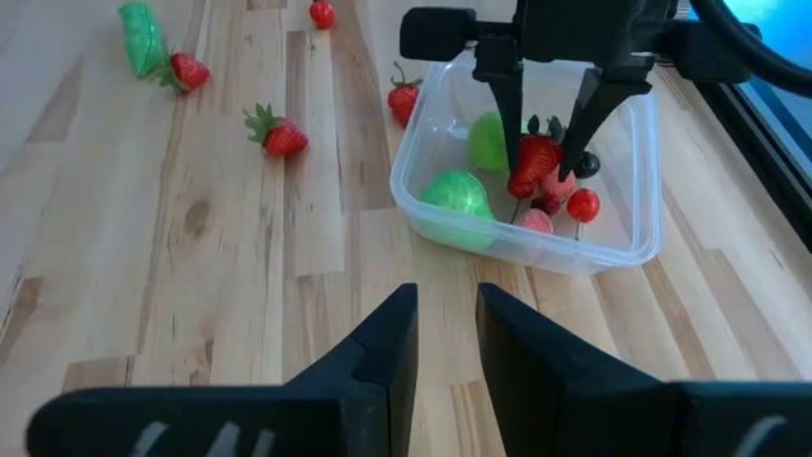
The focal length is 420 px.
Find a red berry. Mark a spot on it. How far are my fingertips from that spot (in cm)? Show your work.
Where the fingertips would meet: pixel (451, 301), depth ≈ 10.9 cm
Red berry: pixel (585, 202), depth ≈ 31.0 cm
Forward = object depth − fingertip depth = 31.0 − 10.9 = 20.1 cm
Right of the fingertips ≈ 12.1 cm
Down from the fingertips ≈ -4.0 cm
Straight-line distance = √(forward² + right² + down²) = √(20.1² + 12.1² + (-4.0)²) = 23.8 cm
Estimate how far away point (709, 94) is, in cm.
41.0
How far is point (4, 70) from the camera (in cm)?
35.9
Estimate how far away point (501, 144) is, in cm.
31.8
